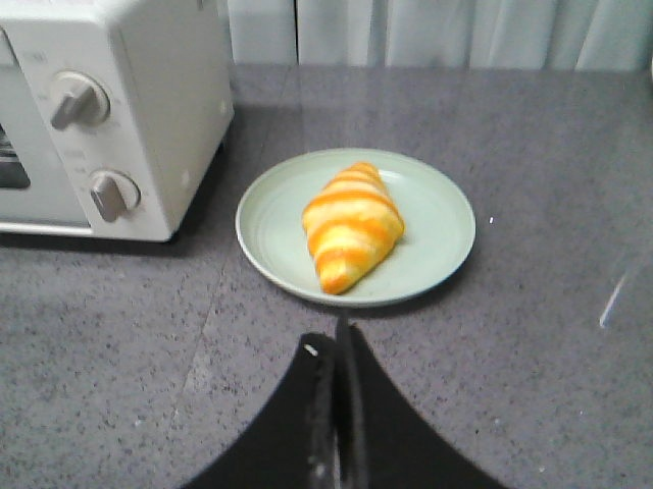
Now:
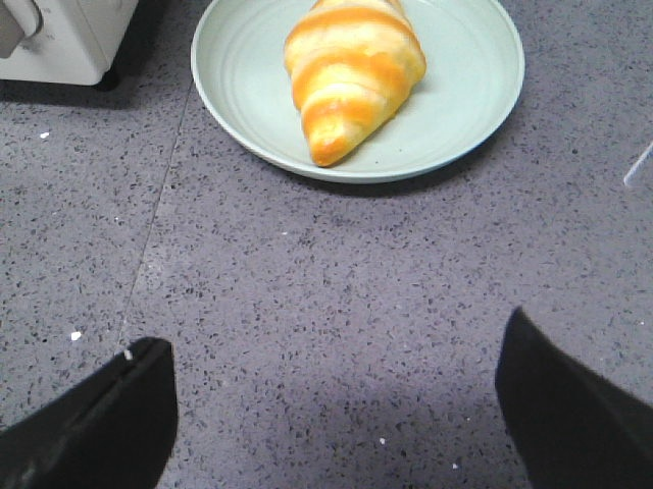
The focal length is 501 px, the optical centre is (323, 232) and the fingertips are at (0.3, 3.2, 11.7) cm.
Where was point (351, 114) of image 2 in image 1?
[351, 258]
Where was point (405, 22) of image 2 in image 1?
[388, 199]
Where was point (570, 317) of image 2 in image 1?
[524, 408]
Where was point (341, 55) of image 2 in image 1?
[343, 220]
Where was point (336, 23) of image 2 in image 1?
[339, 200]
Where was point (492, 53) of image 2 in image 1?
[453, 218]
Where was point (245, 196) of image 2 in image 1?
[271, 318]
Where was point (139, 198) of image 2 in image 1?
[190, 320]
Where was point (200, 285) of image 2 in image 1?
[235, 384]
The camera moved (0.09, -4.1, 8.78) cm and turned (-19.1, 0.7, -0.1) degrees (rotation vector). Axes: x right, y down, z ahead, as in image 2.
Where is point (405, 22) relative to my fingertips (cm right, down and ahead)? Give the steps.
Same point in image 1: (388, 199)
Lens distortion: small
Corrected for the turn = (388, 199) rotated by (19.1, -0.7, 0.1) degrees = (387, 21)
Shift in x = 387 − 405 = -18 px
Pixels from centre = 387 − 323 = 64 px
Depth = (focal length × move right − pixels from centre × move ahead) / shift = (501 × 0.09 − 64 × 8.78) / (-18) = (45.09 − 561.92) / (-18) = -516.83 / (-18) = 28.7 cm
Right of the camera = (x − centre x) × depth / focal length = (405 − 323) × 28.7 / 501 = 4.7 cm
Down from the camera = (y − centre y) × depth / focal length = (22 − 232) × 28.7 / 501 = -12.0 cm
From the fingertips = (right, down, depth) − fingertips = (4.7, -12.0, 28.7) − (0.3, 3.2, 11.7) = (4.4, -15.2, 17.0) cm
Between the fingers? no
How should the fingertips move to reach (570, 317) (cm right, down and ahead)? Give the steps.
Same point in image 1: (524, 408)
Lens distortion: small
Corrected for the turn = (524, 408) rotated by (19.1, -0.7, 0.1) degrees = (506, 234)
Shift in y = 234 − 317 = -83 px
Pixels from centre = 234 − 232 = 2 px
Depth = (focal length × move down − pixels from centre × move ahead) / shift = (501 × (-4.1) − 2 × 8.78) / (-83) = (-2054.1 − 17.56) / (-83) = -2071.66 / (-83) = 25.0 cm
Right of the camera = (x − centre x) × depth / focal length = (570 − 323) × 25.0 / 501 = 12.3 cm
Down from the camera = (y − centre y) × depth / focal length = (317 − 232) × 25.0 / 501 = 4.2 cm
From the fingertips = (right, down, depth) − fingertips = (12.3, 4.2, 25.0) − (0.3, 3.2, 11.7) = (12.0, 1.0, 13.3) cm
Between the fingers? no
